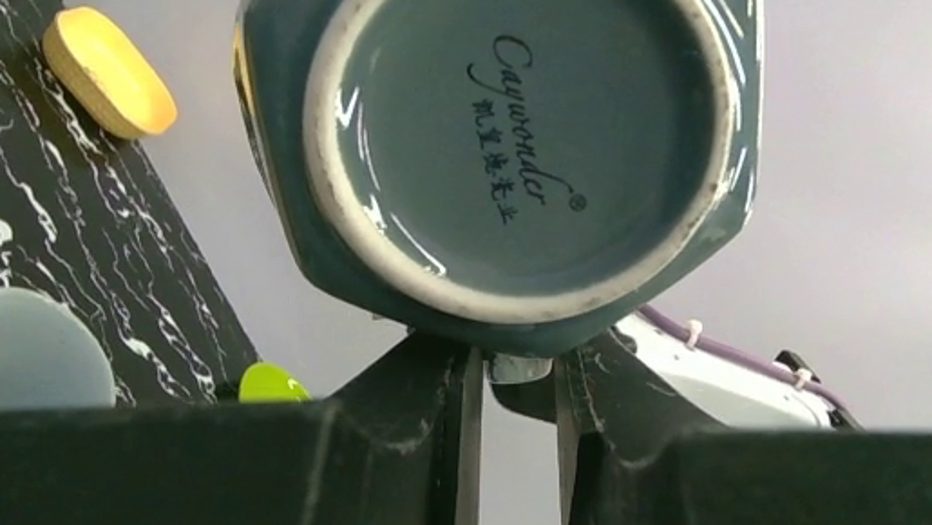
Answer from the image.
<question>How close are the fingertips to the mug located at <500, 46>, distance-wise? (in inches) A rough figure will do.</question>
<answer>3 in.</answer>
